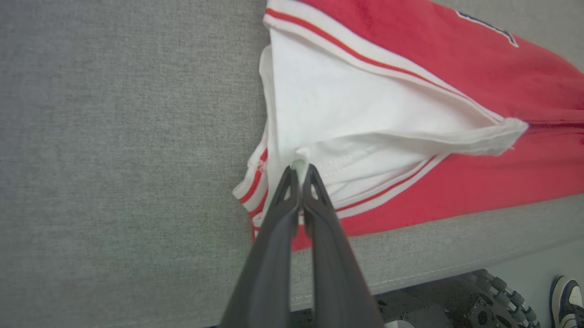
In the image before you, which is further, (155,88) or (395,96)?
(395,96)

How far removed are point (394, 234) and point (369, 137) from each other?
77mm

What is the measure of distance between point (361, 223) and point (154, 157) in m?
0.130

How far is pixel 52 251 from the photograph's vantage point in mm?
105

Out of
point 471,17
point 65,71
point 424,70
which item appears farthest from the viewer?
point 471,17

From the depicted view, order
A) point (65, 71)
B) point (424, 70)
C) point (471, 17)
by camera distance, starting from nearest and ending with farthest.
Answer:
point (65, 71)
point (424, 70)
point (471, 17)

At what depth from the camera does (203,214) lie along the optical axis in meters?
0.124

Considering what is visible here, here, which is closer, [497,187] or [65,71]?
[65,71]

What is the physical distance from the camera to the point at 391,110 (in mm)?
143

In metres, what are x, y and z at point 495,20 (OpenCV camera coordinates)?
(0.184, -0.123, 0.190)

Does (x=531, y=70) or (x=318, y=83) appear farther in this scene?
(x=531, y=70)

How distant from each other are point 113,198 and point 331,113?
127 mm

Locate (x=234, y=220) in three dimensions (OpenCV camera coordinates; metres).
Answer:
(-0.033, 0.037, 0.129)

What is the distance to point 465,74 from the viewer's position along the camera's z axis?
0.167 meters

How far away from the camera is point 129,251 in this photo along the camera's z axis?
11.5cm

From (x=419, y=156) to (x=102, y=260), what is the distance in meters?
0.195

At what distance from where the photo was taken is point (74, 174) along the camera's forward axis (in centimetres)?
10.8

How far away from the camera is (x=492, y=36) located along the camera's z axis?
175 millimetres

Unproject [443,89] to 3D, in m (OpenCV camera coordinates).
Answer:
(0.103, -0.046, 0.149)

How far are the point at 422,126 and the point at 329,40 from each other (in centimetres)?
8.3

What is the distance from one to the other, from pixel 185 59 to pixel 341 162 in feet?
0.351

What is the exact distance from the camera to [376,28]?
150 millimetres

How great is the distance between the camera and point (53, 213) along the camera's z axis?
106mm
